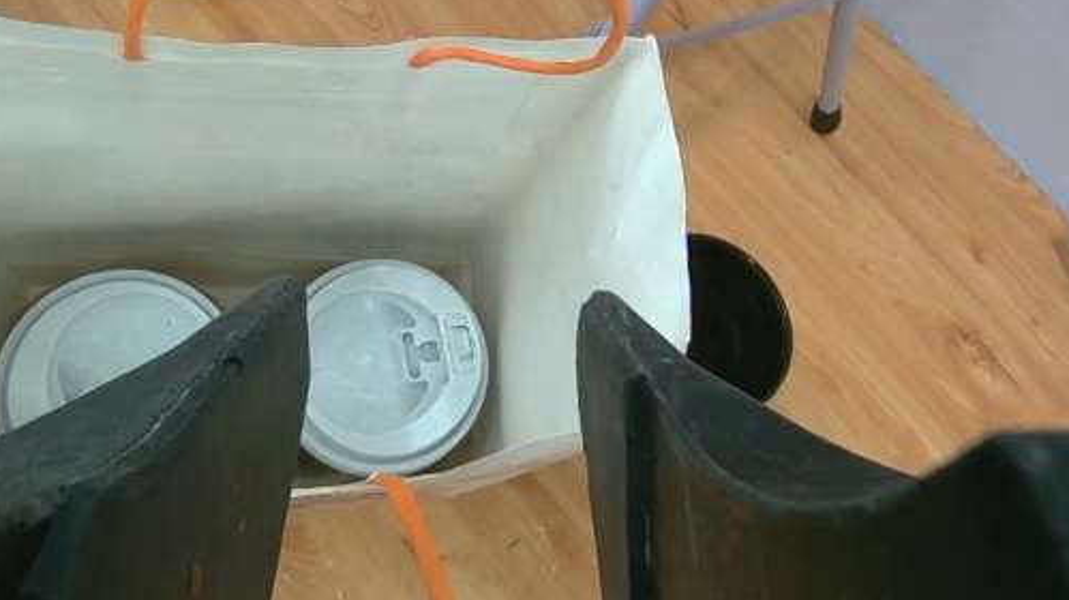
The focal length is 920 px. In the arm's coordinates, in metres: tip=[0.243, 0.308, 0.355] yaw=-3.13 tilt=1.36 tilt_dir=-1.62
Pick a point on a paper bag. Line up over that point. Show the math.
Paper bag: pixel (3, 161)
Where the gripper would land: (294, 535)
Error right in the image ≈ -0.118 m
Error up in the image ≈ 0.097 m
Image right, in the arm's axes = (cos(yaw), sin(yaw)) = (cos(-3.13), sin(-3.13)) = (-1.000, -0.012)
Image up, in the arm's axes = (-sin(yaw), cos(yaw)) = (0.012, -1.000)
Move = error right × image right + error up × image up = -0.118 × (-1.000, -0.012) + 0.097 × (0.012, -1.000) = (0.119, -0.096) m
Goal = tip + move = (0.243, 0.308) + (0.119, -0.096) = (0.362, 0.212) m
Length of the move = √(0.119² + (-0.096)²) = 0.153 m
Lined up already (within 0.02 m)? 0.153 ≥ 0.02, so no
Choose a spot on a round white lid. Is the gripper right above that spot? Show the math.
Round white lid: pixel (395, 326)
Where the gripper would land: (294, 535)
Error right in the image ≈ 0.029 m
Error up in the image ≈ 0.073 m
Image right, in the arm's axes = (cos(yaw), sin(yaw)) = (cos(-3.13), sin(-3.13)) = (-1.000, -0.012)
Image up, in the arm's axes = (-sin(yaw), cos(yaw)) = (0.012, -1.000)
Move = error right × image right + error up × image up = 0.029 × (-1.000, -0.012) + 0.073 × (0.012, -1.000) = (-0.028, -0.073) m
Goal = tip + move = (0.243, 0.308) + (-0.028, -0.073) = (0.215, 0.235) m
Length of the move = √((-0.028)² + (-0.073)²) = 0.078 m
Lined up (within 0.02 m)? 0.078 ≥ 0.02, so no
